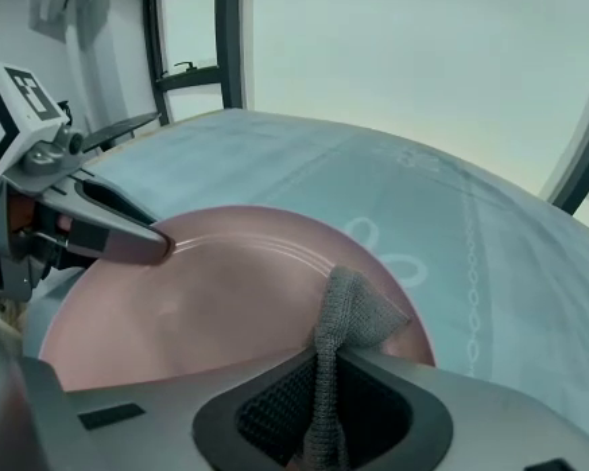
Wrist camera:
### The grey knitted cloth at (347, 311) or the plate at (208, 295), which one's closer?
grey knitted cloth

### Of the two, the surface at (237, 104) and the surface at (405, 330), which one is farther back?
surface at (237, 104)

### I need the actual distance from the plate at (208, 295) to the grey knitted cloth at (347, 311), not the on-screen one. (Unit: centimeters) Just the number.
10.8

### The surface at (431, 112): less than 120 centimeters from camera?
Yes

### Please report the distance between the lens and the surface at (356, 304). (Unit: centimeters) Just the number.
10.8

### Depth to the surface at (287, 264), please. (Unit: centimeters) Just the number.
16.4

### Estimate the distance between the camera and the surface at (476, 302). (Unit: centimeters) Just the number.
13.4

